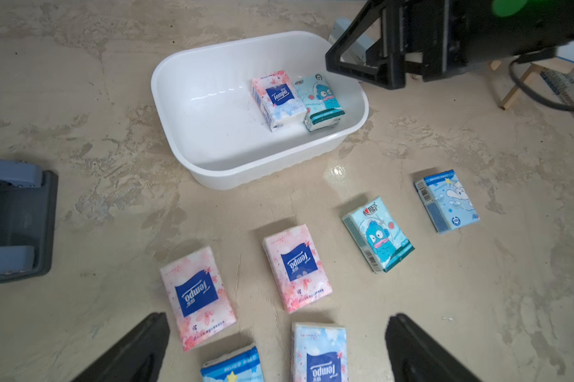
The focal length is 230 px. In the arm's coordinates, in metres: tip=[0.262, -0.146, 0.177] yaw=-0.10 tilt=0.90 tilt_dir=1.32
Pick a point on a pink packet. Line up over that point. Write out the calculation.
Pink packet: pixel (201, 306)
Going straight down, the gripper lands at: (250, 312)
Error right in the image ≈ -0.047 m
Error up in the image ≈ 0.005 m
Image right, in the arm's axes = (cos(yaw), sin(yaw)) = (cos(-0.10), sin(-0.10)) = (0.995, -0.100)
Image up, in the arm's axes = (-sin(yaw), cos(yaw)) = (0.100, 0.995)
Move = error right * image right + error up * image up = -0.047 * (0.995, -0.100) + 0.005 * (0.100, 0.995) = (-0.046, 0.010) m
Goal = tip + move = (0.262, -0.146) + (-0.046, 0.010) = (0.216, -0.136) m
Distance to move = sqrt((-0.046)^2 + 0.010^2) = 0.047 m
Lined up to begin with (within 0.02 m)? 0.047 >= 0.02, so no
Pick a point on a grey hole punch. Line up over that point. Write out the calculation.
Grey hole punch: pixel (6, 190)
Going straight down, the gripper lands at: (250, 312)
Error right in the image ≈ -0.250 m
Error up in the image ≈ 0.105 m
Image right, in the arm's axes = (cos(yaw), sin(yaw)) = (cos(-0.10), sin(-0.10)) = (0.995, -0.100)
Image up, in the arm's axes = (-sin(yaw), cos(yaw)) = (0.100, 0.995)
Move = error right * image right + error up * image up = -0.250 * (0.995, -0.100) + 0.105 * (0.100, 0.995) = (-0.238, 0.129) m
Goal = tip + move = (0.262, -0.146) + (-0.238, 0.129) = (0.024, -0.017) m
Distance to move = sqrt((-0.238)^2 + 0.129^2) = 0.271 m
Lined up to begin with (within 0.02 m)? 0.271 >= 0.02, so no
